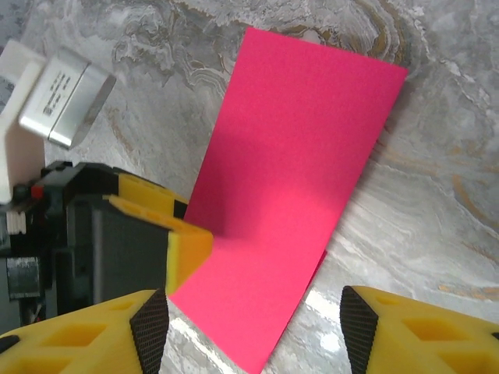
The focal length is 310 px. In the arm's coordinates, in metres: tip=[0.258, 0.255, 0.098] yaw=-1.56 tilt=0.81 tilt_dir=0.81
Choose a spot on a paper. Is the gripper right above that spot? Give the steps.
Paper: pixel (307, 105)
Spot straight below the gripper: (350, 264)
Gap right in the image: about -0.013 m
Gap up in the image: about 0.084 m
Image right, in the arm's axes = (cos(yaw), sin(yaw)) = (cos(-1.56), sin(-1.56)) = (0.011, -1.000)
Image up, in the arm's axes = (-sin(yaw), cos(yaw)) = (1.000, 0.011)
Move = gap right * image right + gap up * image up = -0.013 * (0.011, -1.000) + 0.084 * (1.000, 0.011) = (0.084, 0.014) m
Target = tip + move = (0.258, 0.255) + (0.084, 0.014) = (0.342, 0.269) m
Distance to move = sqrt(0.084^2 + 0.014^2) = 0.085 m
Lined up (within 0.02 m)? 0.085 >= 0.02, so no
